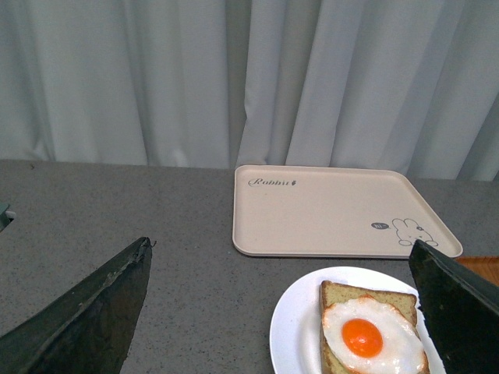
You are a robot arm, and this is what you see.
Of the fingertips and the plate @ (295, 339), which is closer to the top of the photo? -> the fingertips
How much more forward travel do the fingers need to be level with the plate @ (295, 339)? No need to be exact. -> 14cm
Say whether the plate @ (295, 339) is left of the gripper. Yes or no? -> no
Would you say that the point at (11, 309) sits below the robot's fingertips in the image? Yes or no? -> yes
